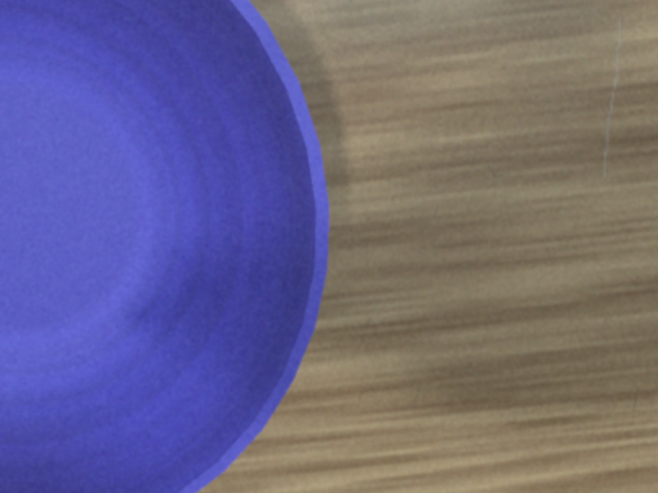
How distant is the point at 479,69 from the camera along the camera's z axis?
214 millimetres

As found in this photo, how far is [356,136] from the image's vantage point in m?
0.212

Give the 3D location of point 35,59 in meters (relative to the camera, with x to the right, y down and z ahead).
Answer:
(-0.077, -0.049, 0.190)

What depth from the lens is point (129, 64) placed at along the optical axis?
18.9cm

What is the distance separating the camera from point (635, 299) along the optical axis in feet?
0.772

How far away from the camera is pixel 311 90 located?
207 millimetres

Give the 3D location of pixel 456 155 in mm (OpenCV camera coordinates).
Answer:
(34, -25, 218)

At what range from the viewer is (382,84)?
210 mm

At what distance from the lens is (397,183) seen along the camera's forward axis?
0.217m

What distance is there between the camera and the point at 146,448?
0.194 meters

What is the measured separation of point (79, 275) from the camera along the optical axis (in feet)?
0.668
